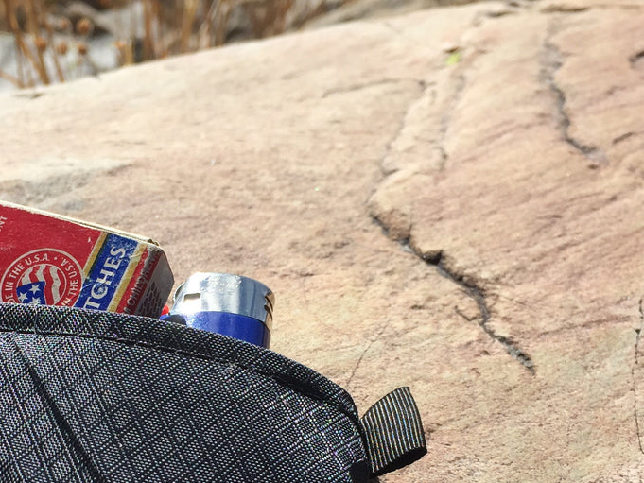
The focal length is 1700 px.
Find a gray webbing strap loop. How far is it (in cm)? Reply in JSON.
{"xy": [393, 432], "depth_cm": 36.5}
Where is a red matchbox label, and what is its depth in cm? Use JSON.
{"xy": [46, 263], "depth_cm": 39.3}
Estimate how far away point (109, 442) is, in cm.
34.4
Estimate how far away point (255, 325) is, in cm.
38.3
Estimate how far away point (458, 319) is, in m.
0.43
